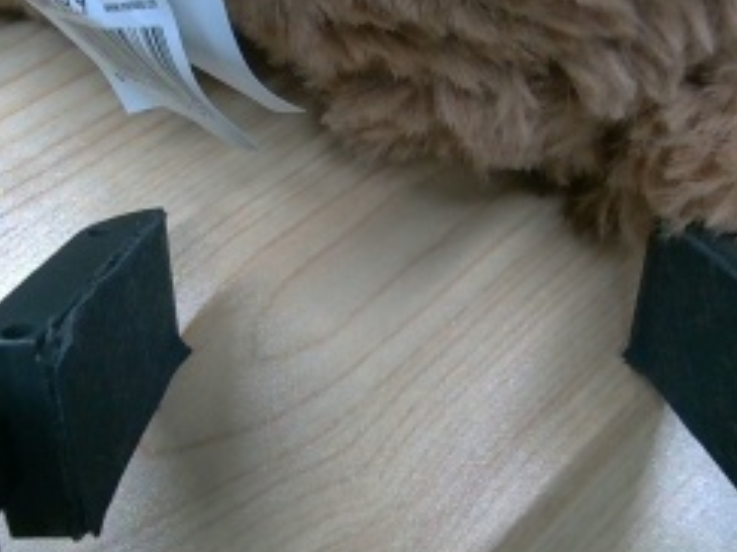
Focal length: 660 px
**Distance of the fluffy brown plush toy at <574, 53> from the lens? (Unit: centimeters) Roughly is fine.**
Roughly 8 centimeters.

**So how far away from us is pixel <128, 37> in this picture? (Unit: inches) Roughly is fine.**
Roughly 4 inches.

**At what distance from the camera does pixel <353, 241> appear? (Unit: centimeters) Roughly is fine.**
Roughly 11 centimeters.

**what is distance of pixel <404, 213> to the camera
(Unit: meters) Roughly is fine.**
Roughly 0.11 meters.

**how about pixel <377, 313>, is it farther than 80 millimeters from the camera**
Yep.

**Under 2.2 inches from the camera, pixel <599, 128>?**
Nope.

